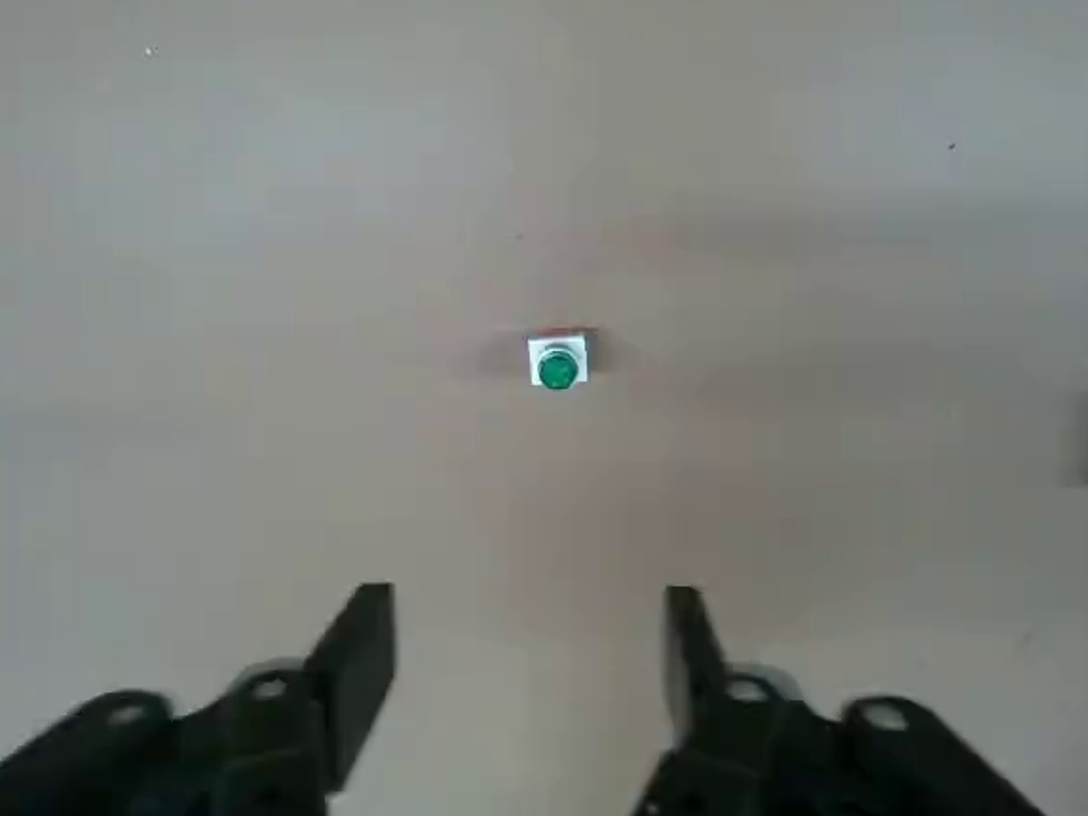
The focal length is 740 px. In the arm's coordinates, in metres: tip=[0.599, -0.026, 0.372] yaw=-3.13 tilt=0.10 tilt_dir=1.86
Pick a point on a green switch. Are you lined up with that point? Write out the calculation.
Green switch: at (555, 367)
Going straight down, the gripper lands at: (552, 348)
Offset right in the image ~ 0.002 m
Offset up in the image ~ -0.010 m
Image right, in the arm's axes = (cos(yaw), sin(yaw)) = (cos(-3.13), sin(-3.13)) = (-1.000, -0.012)
Image up, in the arm's axes = (-sin(yaw), cos(yaw)) = (0.012, -1.000)
Move = offset right * image right + offset up * image up = 0.002 * (-1.000, -0.012) + (-0.010) * (0.012, -1.000) = (-0.002, 0.010) m
Target = tip + move = (0.599, -0.026) + (-0.002, 0.010) = (0.597, -0.016) m
Length of the move = sqrt((-0.002)**2 + 0.010**2) = 0.010 m
Lined up (within 0.02 m)? 0.010 < 0.02, so yes
